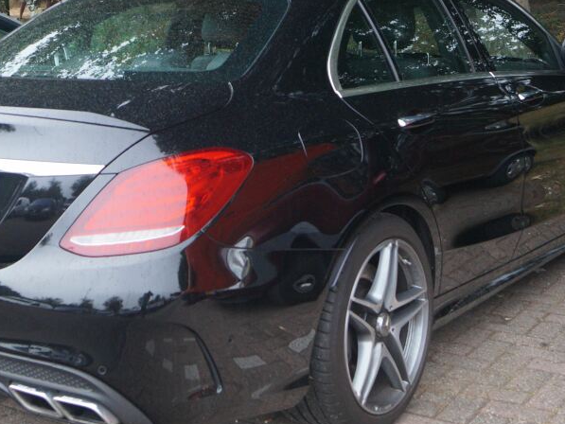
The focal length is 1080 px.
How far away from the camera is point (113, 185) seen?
2.97 m

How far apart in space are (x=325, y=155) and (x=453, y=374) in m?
1.35

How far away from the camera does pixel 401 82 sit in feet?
13.1

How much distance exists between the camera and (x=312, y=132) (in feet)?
11.2

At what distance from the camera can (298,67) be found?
3.55m

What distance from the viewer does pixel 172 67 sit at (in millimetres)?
3572

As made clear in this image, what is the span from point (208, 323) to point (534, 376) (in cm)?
181

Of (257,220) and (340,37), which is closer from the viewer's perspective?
(257,220)

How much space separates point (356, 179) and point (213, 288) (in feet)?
2.39

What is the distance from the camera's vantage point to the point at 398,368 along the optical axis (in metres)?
3.80

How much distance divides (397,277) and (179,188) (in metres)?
1.13

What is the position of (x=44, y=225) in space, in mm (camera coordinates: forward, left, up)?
(3007, 669, -39)

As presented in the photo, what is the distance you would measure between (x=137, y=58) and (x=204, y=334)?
113 centimetres

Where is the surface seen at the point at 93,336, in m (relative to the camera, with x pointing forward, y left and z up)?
(2.93, 0.52, -0.34)

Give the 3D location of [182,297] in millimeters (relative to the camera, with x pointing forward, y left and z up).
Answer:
(2949, 275, -235)

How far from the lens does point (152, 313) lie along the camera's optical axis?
9.60ft

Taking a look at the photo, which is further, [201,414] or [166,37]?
[166,37]

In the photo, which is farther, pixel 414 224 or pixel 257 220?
pixel 414 224

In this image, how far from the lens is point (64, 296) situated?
295 cm

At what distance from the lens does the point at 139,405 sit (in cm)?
299

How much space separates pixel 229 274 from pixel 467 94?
5.42 feet
